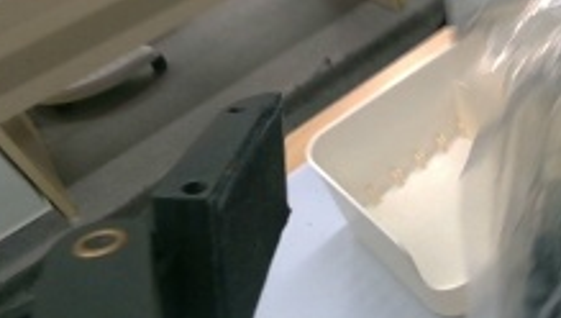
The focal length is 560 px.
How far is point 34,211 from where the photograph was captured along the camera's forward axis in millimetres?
1513

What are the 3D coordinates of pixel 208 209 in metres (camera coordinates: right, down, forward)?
(-0.008, 0.006, 0.071)

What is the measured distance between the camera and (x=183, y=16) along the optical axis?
147.1cm

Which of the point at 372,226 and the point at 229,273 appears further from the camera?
the point at 372,226

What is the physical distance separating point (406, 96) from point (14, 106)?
3.951 ft

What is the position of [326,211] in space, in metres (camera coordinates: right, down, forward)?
(0.040, 0.043, 0.474)

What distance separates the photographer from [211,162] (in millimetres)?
79

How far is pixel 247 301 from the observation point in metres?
0.084

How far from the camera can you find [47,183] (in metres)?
1.503

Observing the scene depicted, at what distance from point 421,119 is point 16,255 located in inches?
52.67

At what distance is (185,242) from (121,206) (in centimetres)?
152.7

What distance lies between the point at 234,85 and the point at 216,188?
171.1cm

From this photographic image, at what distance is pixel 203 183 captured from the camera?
0.244ft

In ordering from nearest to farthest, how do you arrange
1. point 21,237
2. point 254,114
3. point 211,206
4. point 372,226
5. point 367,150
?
1. point 211,206
2. point 254,114
3. point 372,226
4. point 367,150
5. point 21,237

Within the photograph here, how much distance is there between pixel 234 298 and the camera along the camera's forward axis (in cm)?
7.8

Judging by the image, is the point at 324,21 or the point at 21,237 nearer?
the point at 21,237

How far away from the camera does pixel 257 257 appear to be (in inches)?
3.46
